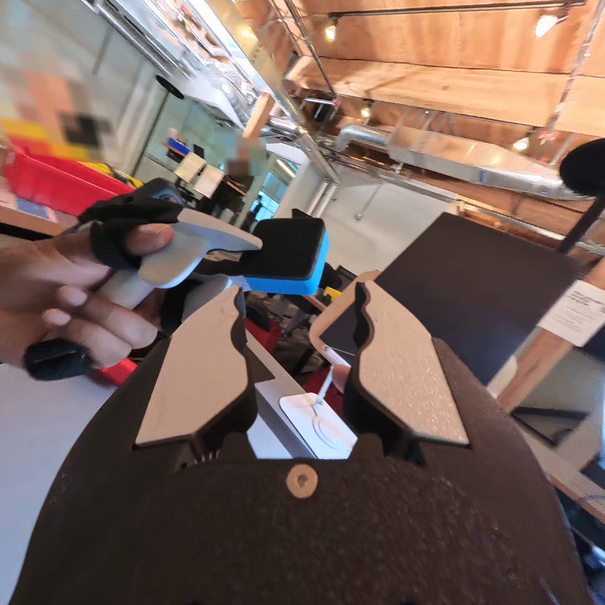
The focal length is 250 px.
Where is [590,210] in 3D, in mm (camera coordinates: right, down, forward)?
(1141, -362, 1004)

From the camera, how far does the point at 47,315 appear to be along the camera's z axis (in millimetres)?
148

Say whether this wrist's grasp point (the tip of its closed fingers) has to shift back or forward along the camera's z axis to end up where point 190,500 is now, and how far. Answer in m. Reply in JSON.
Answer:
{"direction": "back", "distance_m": 0.097}

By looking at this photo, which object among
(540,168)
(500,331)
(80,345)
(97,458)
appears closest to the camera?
(97,458)

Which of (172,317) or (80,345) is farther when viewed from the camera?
(172,317)

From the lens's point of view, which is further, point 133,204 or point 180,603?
point 133,204

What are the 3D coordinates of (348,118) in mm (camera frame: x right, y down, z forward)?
(878, -3509, 4828)

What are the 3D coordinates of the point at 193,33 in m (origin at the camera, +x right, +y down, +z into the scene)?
(-1.891, -4.645, 4.384)

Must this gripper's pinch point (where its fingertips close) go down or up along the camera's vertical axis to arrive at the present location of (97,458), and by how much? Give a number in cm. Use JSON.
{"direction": "down", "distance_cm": 4.4}

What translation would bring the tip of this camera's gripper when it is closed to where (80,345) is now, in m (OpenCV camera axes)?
(-0.134, 0.035, 0.011)

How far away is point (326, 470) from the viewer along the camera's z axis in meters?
0.05

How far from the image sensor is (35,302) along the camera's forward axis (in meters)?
0.15

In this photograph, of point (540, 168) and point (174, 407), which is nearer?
point (174, 407)

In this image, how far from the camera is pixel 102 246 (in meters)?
0.15

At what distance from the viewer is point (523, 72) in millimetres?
2392

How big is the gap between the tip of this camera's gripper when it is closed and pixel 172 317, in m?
0.11

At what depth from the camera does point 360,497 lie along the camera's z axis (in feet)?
0.15

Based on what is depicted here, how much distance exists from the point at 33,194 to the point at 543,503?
954 mm

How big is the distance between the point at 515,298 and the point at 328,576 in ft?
1.96

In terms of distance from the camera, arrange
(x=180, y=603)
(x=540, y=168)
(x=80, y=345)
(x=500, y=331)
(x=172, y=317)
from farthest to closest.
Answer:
(x=540, y=168)
(x=500, y=331)
(x=172, y=317)
(x=80, y=345)
(x=180, y=603)

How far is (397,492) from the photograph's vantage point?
48 millimetres

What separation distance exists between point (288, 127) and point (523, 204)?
3.79m

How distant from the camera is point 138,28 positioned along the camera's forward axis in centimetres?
453.4

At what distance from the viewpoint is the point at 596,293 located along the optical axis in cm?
189.4

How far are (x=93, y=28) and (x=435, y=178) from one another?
6531 mm

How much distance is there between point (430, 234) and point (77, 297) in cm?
65.2

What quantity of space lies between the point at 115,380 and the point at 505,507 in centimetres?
44.4
